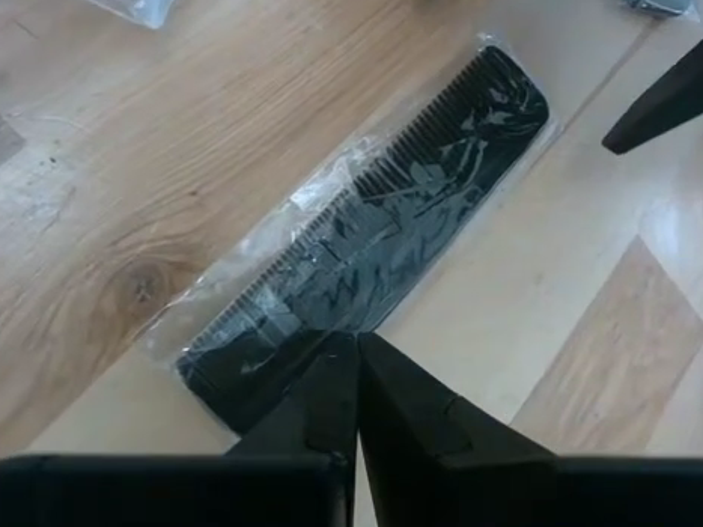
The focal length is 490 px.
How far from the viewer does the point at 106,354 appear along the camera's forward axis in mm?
95

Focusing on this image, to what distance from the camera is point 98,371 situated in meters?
0.094

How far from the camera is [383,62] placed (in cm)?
12.8

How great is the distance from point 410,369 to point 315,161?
5.7cm

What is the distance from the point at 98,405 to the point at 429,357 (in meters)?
0.078

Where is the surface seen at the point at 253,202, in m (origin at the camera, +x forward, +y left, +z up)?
(0.110, 0.022, 0.014)

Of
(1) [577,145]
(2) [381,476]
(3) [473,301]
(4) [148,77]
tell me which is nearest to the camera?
(2) [381,476]

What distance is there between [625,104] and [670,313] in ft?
0.230

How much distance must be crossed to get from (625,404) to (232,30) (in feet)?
0.505

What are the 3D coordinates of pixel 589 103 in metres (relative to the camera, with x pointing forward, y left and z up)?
(0.158, -0.074, 0.050)

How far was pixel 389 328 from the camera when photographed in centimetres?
12.2

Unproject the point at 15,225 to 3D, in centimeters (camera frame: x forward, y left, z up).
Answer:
(9.0, 6.5, 0.8)

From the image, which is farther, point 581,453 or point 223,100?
point 581,453

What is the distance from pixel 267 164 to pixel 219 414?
0.187 feet

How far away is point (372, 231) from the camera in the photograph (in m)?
0.123

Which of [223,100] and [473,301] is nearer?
[223,100]

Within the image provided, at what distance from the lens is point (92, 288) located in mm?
95

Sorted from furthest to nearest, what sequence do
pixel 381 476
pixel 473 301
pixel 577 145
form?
pixel 577 145, pixel 473 301, pixel 381 476

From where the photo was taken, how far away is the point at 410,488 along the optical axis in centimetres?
6.7

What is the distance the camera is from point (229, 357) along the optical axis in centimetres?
10.5

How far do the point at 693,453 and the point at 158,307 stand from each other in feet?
0.568

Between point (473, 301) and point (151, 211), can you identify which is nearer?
point (151, 211)

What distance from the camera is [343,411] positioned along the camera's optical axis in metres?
0.068
